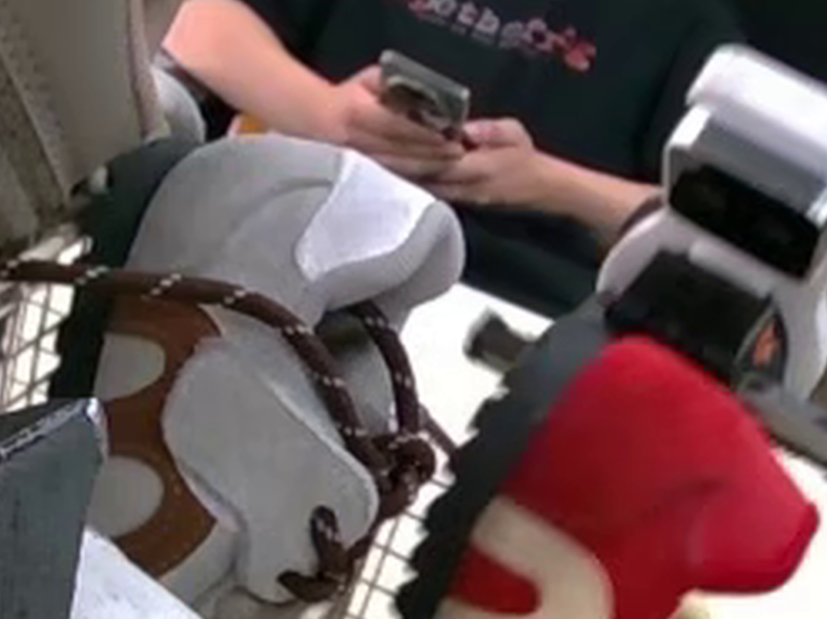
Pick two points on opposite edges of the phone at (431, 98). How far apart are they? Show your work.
Physical size ~ 7.7 cm
Edges: (379, 73), (466, 116)
Size in the image = sqrt((466 - 379)**2 + (116 - 73)**2) = 97 px
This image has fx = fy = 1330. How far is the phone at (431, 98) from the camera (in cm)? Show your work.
Depth = focal length * physical size / size in the image = 1330 * 7.7 / 97 = 105.6 cm
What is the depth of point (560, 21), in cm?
128.6
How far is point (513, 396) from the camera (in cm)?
25.0
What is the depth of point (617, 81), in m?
1.27
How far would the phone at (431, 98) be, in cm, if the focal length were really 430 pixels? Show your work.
Depth = focal length * physical size / size in the image = 430 * 7.7 / 97 = 34.1 cm
